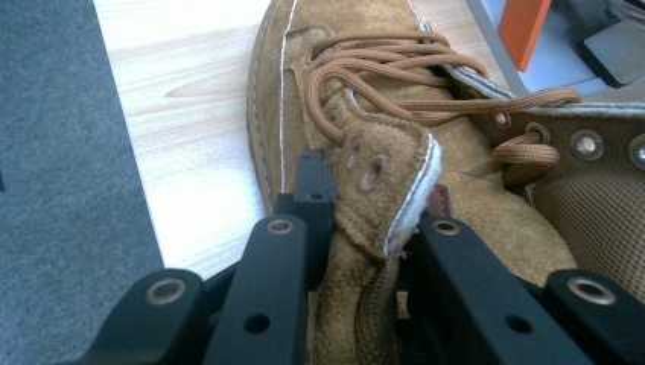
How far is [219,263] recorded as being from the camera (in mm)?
190

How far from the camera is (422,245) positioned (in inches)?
2.86

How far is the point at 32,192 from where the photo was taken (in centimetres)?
72.5

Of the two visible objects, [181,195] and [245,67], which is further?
[245,67]

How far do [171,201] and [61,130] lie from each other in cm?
78.5

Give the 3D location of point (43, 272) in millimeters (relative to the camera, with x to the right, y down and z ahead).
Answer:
(-591, 192, 693)

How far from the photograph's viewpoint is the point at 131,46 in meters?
0.214

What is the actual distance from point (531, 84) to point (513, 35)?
0.039 meters

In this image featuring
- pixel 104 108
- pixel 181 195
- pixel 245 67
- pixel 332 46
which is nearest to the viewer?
pixel 332 46

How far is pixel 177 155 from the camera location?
202 mm

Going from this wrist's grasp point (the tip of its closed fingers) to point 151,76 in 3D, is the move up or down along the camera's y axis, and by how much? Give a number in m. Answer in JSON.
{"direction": "up", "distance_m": 0.063}

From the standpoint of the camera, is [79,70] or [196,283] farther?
[79,70]

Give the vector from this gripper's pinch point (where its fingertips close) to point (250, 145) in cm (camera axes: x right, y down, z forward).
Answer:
(-5.0, -1.9, 10.0)

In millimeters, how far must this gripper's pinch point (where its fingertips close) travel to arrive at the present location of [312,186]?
21

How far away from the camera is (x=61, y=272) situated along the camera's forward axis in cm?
69.8

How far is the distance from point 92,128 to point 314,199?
89.4 cm

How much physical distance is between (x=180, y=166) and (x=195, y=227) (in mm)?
39

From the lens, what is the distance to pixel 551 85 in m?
0.255

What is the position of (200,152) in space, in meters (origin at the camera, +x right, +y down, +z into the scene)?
(-0.076, -0.018, 0.204)

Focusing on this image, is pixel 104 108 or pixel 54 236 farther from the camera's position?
pixel 104 108

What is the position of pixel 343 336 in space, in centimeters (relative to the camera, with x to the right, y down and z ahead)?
(0.5, 3.5, 7.5)

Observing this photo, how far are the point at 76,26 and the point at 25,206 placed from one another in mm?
468

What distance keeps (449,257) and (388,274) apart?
0.049ft

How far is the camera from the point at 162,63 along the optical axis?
215mm

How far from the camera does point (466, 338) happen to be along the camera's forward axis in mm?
52

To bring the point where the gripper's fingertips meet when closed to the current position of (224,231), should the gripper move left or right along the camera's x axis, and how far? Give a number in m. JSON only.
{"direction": "left", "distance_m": 0.063}

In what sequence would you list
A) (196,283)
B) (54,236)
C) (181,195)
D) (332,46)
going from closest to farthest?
(196,283) → (332,46) → (181,195) → (54,236)
